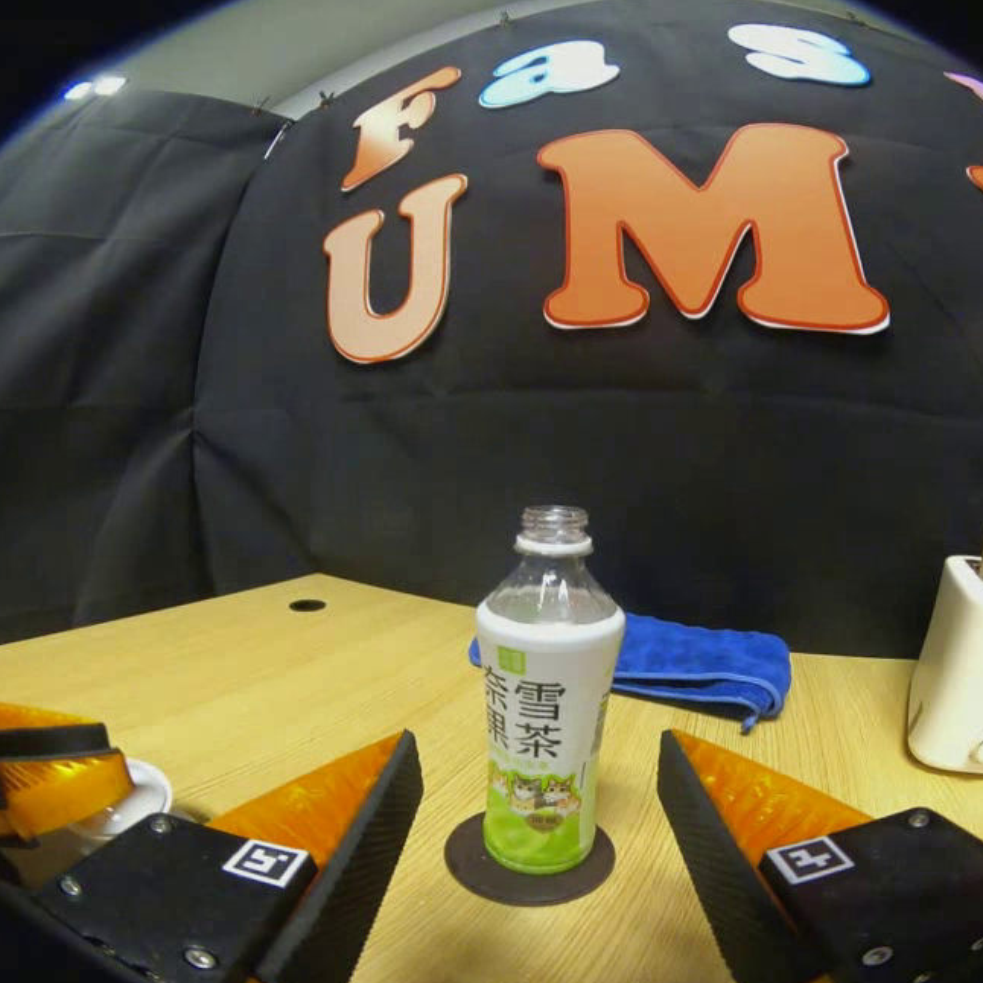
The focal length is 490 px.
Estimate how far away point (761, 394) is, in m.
0.373
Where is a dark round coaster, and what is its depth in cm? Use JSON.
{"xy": [505, 886], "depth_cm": 16.9}
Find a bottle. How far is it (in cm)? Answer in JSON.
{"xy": [547, 615], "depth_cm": 15.1}
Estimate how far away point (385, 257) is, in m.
0.555
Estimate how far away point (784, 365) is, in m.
0.356
